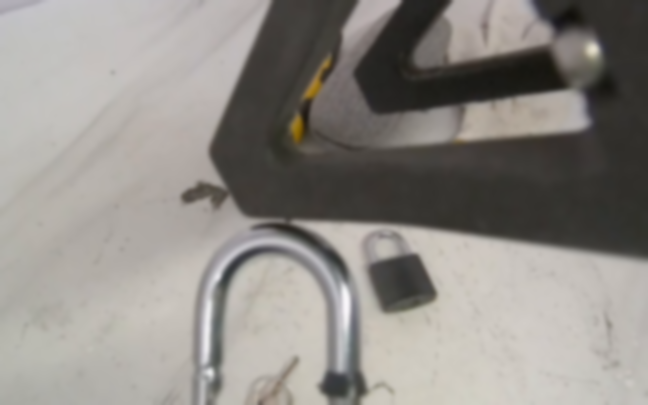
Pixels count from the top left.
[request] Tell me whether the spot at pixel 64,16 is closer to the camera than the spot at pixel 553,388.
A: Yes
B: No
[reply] B: No
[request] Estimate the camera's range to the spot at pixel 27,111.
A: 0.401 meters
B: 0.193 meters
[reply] A: 0.401 meters
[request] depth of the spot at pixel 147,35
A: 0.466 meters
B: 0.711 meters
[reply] A: 0.466 meters
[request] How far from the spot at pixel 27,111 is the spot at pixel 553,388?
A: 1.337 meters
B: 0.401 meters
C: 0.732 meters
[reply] B: 0.401 meters
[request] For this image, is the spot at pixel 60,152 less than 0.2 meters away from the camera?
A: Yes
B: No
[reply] B: No
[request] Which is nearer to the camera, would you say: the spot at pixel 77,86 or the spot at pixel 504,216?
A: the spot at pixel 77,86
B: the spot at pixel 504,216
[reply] B: the spot at pixel 504,216
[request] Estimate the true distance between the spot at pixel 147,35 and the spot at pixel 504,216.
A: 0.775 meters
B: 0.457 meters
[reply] B: 0.457 meters
